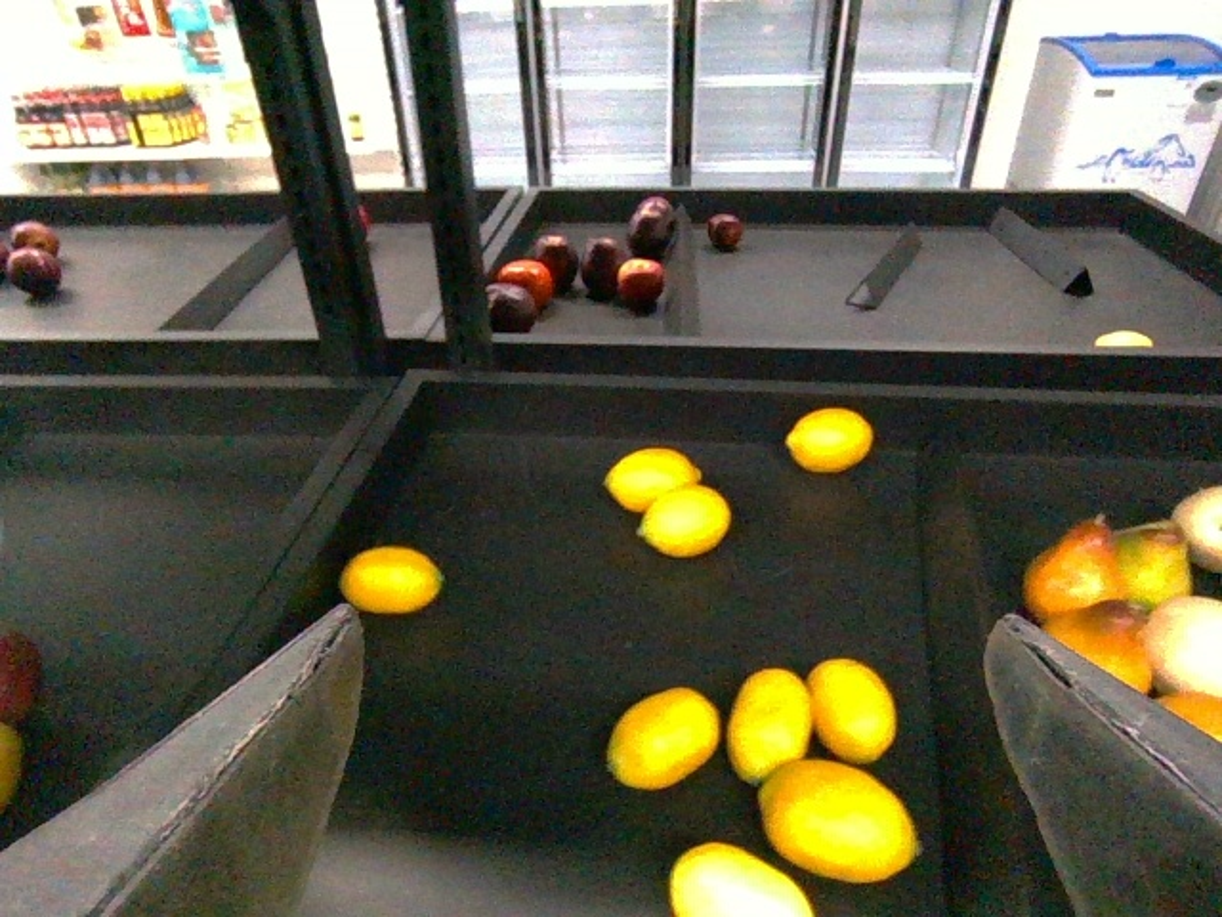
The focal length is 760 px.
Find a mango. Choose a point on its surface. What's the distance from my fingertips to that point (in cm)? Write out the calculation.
Where the fingertips would meet: pixel (671, 638), depth ≈ 10.0 cm
Mango: pixel (835, 818), depth ≈ 45.0 cm
Forward = object depth - fingertip depth = 45.0 - 10.0 = 35.0 cm
Right of the fingertips ≈ 12.5 cm
Down from the fingertips ≈ 18.6 cm
Distance = √(forward² + right² + down²) = √(35.0² + 12.5² + 18.6²) = 41.6 cm
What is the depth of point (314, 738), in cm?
8.4
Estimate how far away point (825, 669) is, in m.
0.570
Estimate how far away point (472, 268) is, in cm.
83.0
